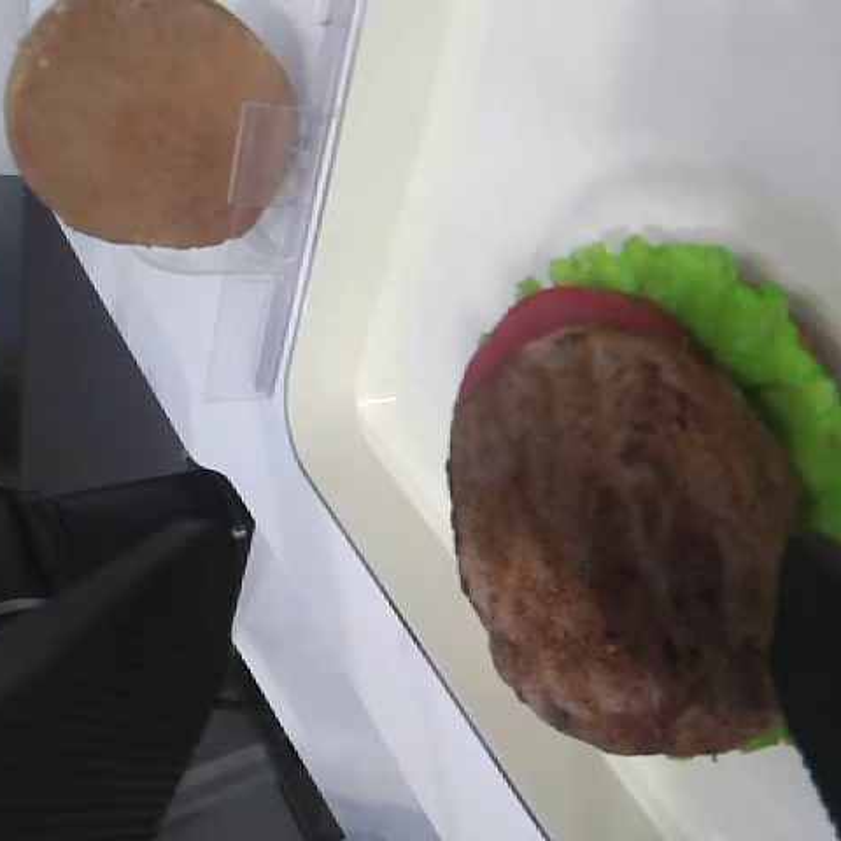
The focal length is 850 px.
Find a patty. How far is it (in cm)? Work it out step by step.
Position in the image: (626, 498)
Edges: (598, 747), (637, 336)
Apparent span = √((637 − 598)² + (747 − 336)²) = 413 px
Actual span ≈ 8.0 cm
Distance from the camera = focal length × actual span ÷ apparent span = 850 × 8.0 ÷ 413 = 16.5 cm
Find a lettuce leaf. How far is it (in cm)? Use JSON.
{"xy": [833, 433], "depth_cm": 15.6}
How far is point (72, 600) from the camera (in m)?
0.092
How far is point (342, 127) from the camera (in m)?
0.265
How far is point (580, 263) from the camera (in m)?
0.198
